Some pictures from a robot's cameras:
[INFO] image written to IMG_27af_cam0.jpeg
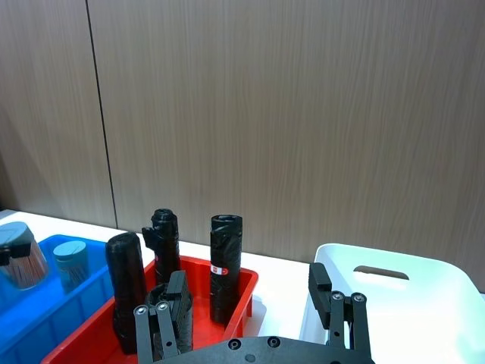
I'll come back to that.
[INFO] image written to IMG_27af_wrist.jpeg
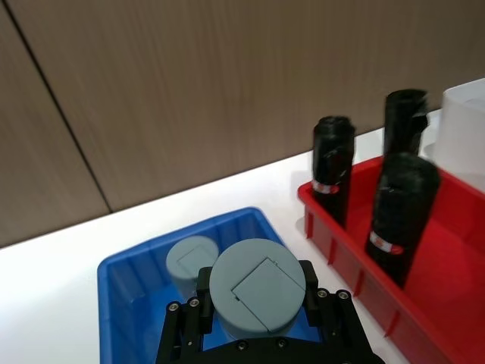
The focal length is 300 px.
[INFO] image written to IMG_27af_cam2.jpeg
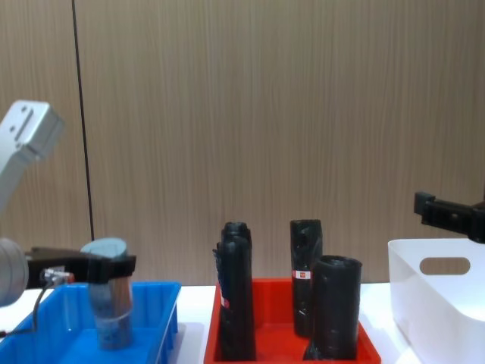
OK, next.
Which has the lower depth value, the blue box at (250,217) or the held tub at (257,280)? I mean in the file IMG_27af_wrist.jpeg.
The held tub.
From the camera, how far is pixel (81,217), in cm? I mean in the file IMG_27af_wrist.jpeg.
43.8 cm.
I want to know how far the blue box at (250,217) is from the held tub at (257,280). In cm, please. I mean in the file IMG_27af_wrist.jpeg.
17.2 cm.
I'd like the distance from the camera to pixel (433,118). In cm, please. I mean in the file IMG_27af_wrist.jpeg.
60.8 cm.
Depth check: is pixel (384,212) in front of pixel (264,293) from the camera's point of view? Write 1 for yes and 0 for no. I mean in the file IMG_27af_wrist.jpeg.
0
